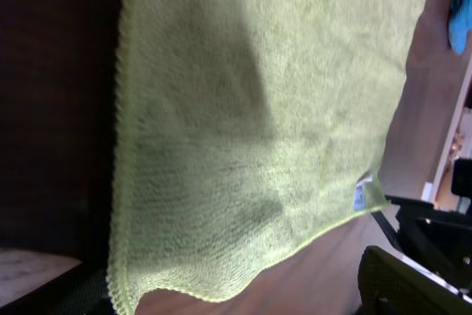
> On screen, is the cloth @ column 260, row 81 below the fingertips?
no
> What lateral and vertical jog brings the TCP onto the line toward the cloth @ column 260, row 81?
0.9 centimetres right and 4.8 centimetres up
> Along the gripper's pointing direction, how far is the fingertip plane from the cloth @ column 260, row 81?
5.1 centimetres
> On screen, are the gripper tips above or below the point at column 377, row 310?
above
